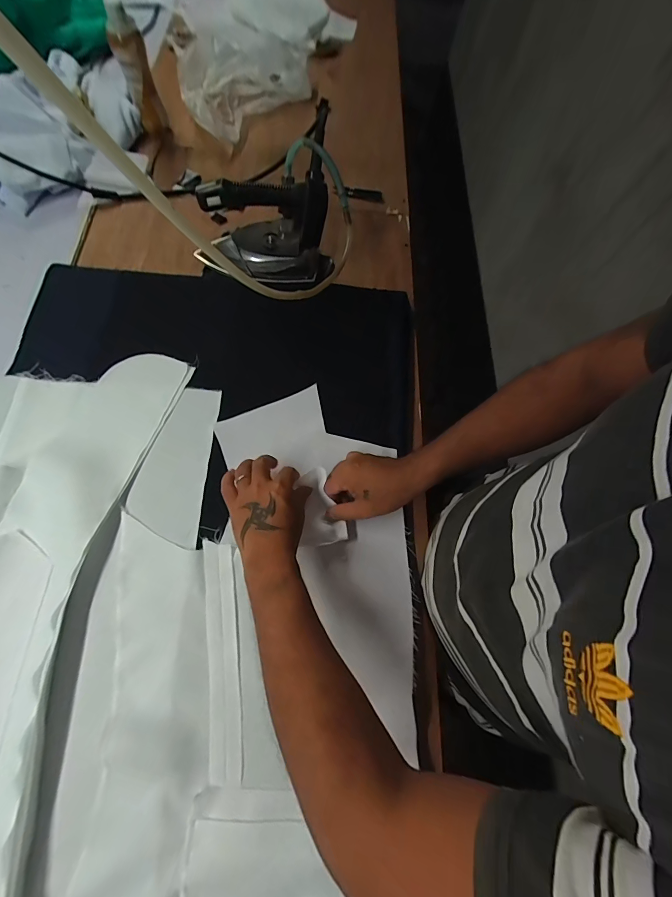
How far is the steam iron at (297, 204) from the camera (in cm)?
56.3
